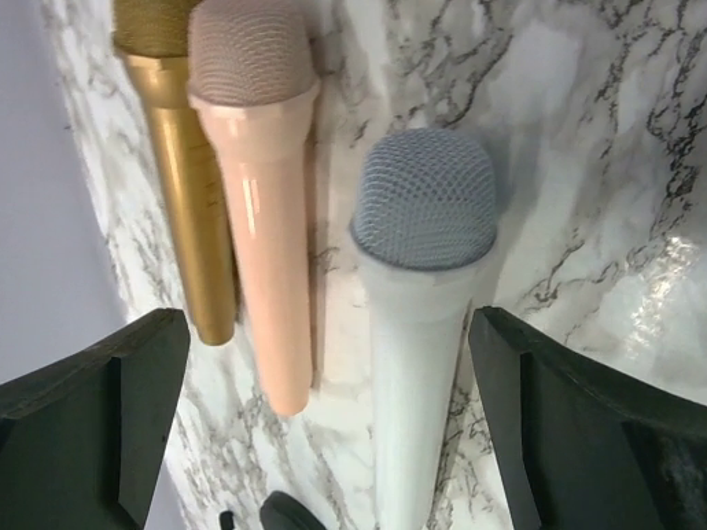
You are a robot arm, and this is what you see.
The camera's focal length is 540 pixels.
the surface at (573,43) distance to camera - 14.5 cm
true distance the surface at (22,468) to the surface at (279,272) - 18.1 cm
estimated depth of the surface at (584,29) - 14.2 cm
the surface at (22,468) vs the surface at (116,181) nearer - The surface at (22,468)
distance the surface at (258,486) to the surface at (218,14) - 43.8 cm
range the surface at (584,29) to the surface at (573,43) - 0.4 cm
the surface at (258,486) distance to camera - 50.4 cm
